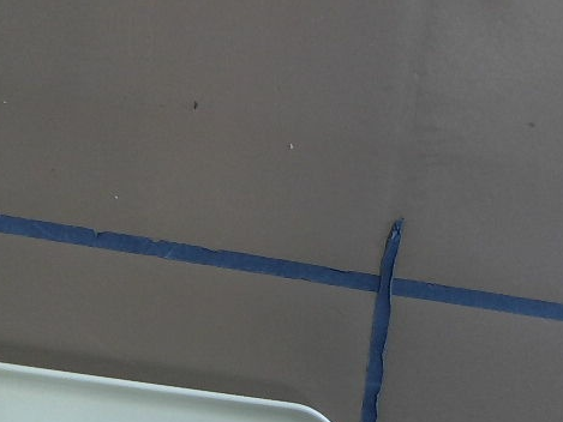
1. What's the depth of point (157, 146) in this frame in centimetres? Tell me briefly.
I'd estimate 31.8 centimetres.
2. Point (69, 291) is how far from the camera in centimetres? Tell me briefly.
Around 30.0 centimetres.
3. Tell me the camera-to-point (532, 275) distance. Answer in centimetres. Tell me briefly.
I'd say 33.7 centimetres.
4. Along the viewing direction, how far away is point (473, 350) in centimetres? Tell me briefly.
Somewhere near 32.6 centimetres.
